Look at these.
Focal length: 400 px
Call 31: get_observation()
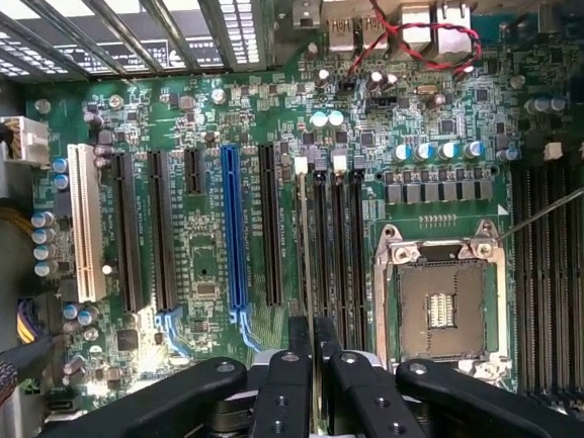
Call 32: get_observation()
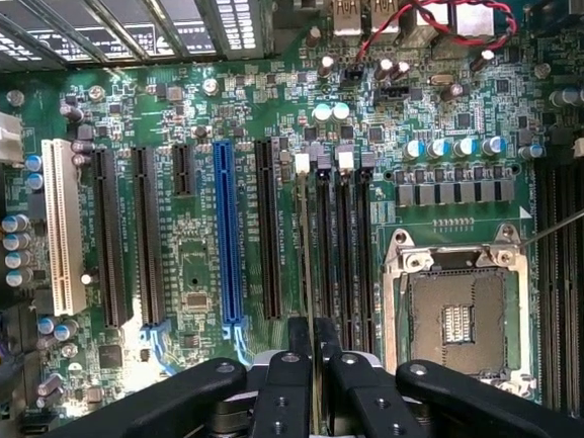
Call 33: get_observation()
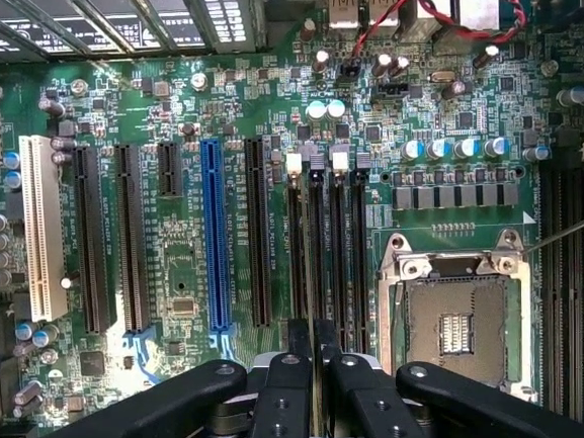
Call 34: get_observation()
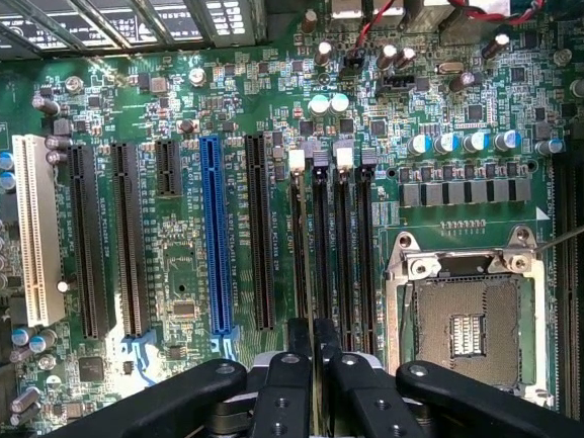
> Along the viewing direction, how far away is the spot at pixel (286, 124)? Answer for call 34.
It's about 188 mm away.
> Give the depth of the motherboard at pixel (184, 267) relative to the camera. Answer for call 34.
191 mm from the camera.
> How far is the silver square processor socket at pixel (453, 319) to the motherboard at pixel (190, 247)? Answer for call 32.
I get 143 mm.
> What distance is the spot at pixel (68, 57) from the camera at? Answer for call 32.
It's roughly 198 mm from the lens.
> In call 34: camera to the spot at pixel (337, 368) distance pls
It's about 111 mm away.
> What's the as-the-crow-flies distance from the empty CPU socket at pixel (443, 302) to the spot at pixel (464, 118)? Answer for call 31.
Roughly 107 mm in a straight line.
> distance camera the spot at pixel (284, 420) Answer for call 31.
Estimated at 79 mm.
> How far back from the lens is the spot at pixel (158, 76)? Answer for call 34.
About 186 mm.
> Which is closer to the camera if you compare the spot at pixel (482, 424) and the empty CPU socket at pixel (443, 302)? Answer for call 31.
That's the spot at pixel (482, 424).
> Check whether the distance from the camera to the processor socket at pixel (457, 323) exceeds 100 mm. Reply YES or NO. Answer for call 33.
YES
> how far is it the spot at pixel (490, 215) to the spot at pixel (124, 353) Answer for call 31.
Roughly 228 mm in a straight line.
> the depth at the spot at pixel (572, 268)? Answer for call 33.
Looks like 198 mm.
